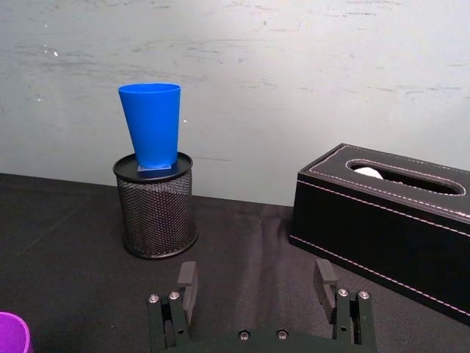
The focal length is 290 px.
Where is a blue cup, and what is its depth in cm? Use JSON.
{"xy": [150, 104], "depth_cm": 27.4}
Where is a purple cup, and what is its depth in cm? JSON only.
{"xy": [15, 341], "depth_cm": 16.8}
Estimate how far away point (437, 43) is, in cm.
50.9
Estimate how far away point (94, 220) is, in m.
0.384
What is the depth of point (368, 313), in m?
0.128
